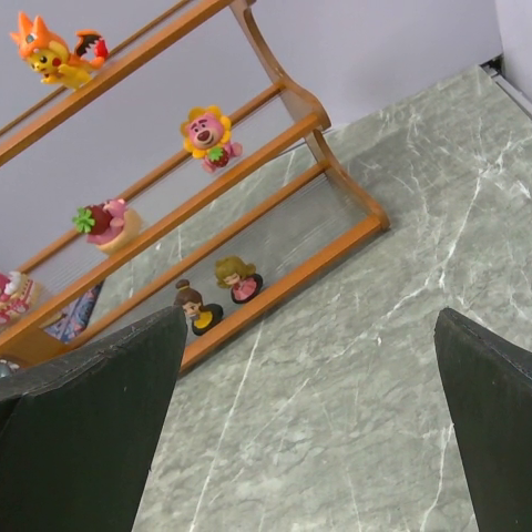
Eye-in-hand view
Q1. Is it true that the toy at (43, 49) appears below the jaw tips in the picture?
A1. No.

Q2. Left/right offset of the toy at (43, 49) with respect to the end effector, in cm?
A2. 24.2 cm to the left.

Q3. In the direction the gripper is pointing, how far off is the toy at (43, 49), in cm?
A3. Around 30.4 cm.

